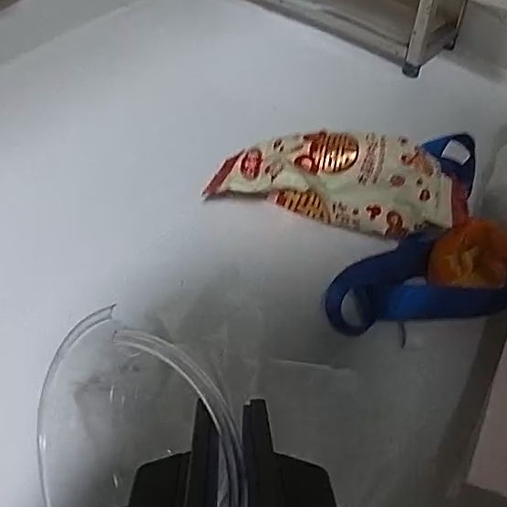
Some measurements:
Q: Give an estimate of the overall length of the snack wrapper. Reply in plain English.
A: I make the snack wrapper about 114 millimetres.
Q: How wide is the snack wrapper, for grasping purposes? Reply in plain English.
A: Looks like 43 millimetres.
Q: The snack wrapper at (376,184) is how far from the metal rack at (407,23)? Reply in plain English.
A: Estimated: 205 millimetres.
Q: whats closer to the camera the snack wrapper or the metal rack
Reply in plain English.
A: I'd say the snack wrapper.
